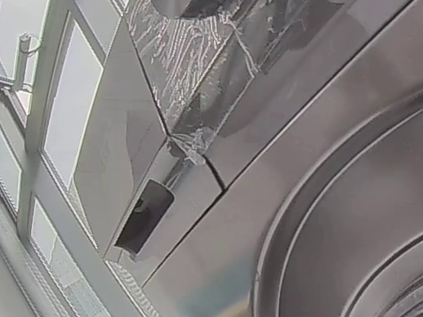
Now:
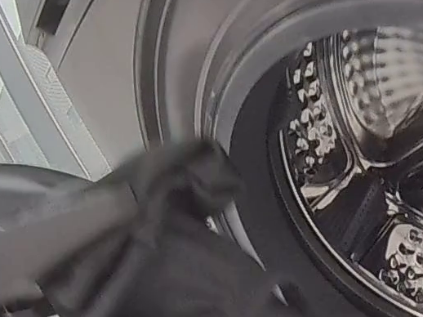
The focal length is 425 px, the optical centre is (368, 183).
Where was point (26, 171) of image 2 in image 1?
out of view
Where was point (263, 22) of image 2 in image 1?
out of view
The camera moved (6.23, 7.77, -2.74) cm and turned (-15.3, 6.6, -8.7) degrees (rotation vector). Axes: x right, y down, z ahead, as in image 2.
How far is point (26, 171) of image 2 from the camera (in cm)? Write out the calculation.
Match in image 1: out of view, so can't triangulate
Estimated depth ≈ 29.1 cm
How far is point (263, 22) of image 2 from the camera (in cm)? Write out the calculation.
Match in image 1: out of view, so can't triangulate
Estimated depth ≈ 21.2 cm
